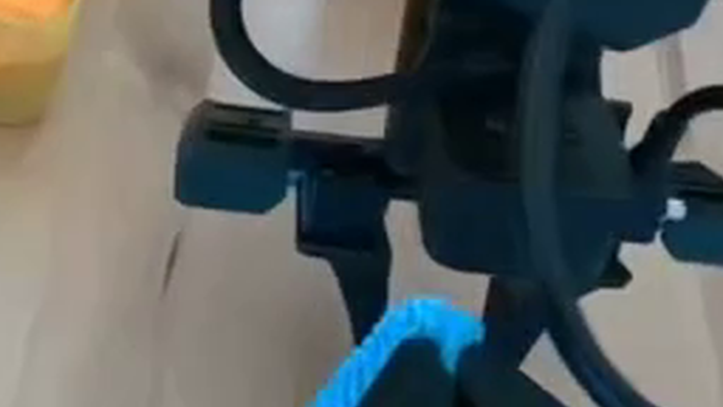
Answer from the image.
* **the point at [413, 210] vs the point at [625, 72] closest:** The point at [413, 210]
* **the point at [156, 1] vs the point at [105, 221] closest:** The point at [105, 221]
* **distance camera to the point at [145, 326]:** 12.9 in
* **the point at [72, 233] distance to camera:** 13.3 in
